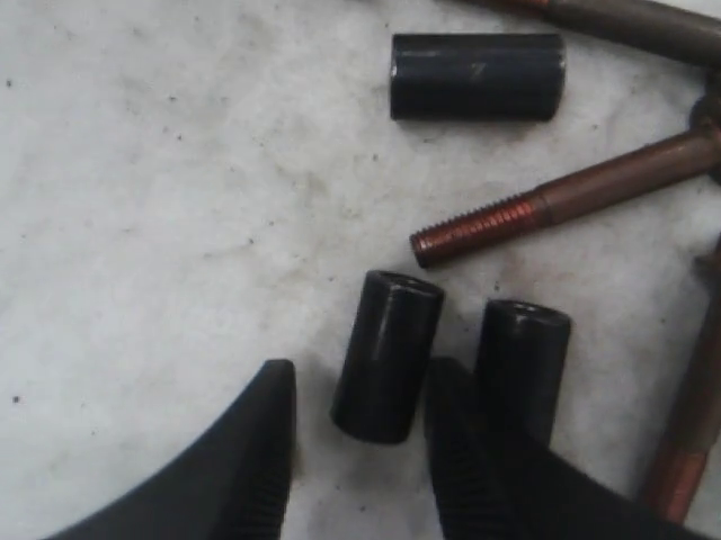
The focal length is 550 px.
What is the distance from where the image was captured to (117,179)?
130 millimetres

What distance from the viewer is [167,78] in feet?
0.42

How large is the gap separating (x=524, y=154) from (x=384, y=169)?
0.103ft

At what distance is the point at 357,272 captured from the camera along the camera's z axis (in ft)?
0.42

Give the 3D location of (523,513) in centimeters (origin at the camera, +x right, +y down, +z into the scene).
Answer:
(1.9, 3.1, 6.4)

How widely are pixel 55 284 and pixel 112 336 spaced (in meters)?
0.02

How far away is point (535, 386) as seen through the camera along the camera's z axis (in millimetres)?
113

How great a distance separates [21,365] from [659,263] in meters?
0.15

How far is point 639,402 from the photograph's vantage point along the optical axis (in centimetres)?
12.6

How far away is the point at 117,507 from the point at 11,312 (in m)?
0.09

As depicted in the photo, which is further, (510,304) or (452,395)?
(510,304)

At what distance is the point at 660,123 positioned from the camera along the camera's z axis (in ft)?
0.40

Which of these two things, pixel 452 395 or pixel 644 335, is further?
pixel 644 335

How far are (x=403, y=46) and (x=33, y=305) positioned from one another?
10.5 centimetres

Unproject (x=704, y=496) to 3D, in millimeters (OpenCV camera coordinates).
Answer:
(78, 58, 127)

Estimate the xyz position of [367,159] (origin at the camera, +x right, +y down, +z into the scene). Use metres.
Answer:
(0.001, -0.020, 0.126)

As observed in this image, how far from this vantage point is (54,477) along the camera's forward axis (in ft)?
0.45

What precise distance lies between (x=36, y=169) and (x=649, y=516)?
137 mm

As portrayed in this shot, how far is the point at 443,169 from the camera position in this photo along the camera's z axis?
0.12 meters

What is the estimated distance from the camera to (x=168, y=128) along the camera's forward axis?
0.13 m
